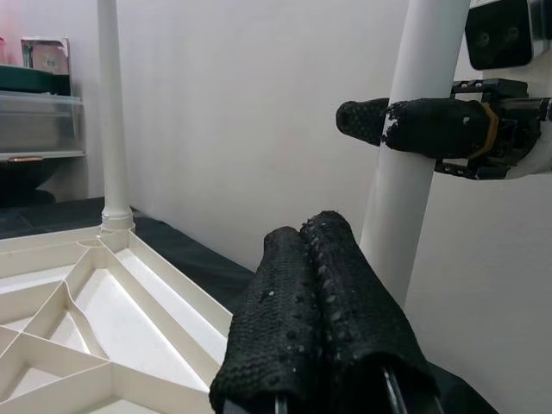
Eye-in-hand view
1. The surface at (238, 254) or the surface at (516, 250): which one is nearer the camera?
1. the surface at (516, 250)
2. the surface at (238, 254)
1.
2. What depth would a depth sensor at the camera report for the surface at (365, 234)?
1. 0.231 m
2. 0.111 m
1.
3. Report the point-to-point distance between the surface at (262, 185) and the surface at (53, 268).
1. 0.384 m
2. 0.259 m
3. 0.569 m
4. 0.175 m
1.
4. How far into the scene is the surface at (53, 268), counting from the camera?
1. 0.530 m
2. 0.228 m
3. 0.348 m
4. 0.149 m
1.
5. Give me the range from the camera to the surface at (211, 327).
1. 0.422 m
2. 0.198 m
1.
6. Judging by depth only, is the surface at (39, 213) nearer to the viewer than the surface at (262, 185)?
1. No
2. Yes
1.
